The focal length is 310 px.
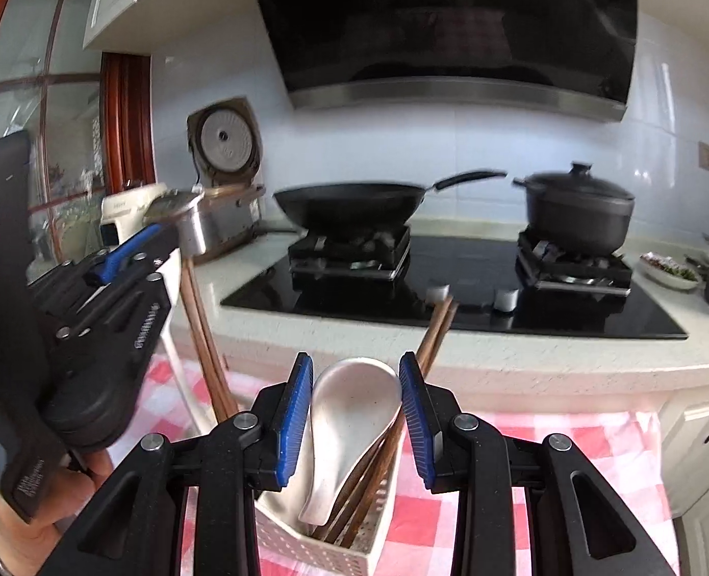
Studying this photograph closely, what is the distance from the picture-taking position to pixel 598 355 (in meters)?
0.309

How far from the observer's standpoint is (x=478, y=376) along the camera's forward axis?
1.085 ft

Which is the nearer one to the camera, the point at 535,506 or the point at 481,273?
the point at 535,506

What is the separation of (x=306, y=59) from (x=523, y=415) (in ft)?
2.837

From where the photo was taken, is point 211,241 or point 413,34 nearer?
point 413,34

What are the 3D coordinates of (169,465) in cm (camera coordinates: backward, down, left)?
(-6.1, 4.6, 4.8)

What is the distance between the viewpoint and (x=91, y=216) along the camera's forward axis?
1.056 metres

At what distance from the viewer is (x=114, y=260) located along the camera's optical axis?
5.56 inches

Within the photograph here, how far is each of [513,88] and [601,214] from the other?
1.319ft

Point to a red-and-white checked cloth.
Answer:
(617, 466)

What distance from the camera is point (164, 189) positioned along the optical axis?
2.895ft

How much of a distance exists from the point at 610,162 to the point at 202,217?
1128mm

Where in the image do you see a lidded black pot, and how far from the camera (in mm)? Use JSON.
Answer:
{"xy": [579, 209], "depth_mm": 410}

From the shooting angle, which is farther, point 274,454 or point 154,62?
point 154,62

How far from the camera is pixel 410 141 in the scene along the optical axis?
0.797 meters

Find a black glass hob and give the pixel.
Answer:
(456,276)

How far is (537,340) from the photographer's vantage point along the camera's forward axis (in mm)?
359

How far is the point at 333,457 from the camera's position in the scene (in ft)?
0.392

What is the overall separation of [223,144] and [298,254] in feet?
1.778

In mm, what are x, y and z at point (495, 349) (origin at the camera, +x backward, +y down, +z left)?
(-354, 75, -173)

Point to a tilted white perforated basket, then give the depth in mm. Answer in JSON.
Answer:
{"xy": [313, 546], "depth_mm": 155}

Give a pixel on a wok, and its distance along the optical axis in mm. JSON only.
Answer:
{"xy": [349, 204], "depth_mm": 505}
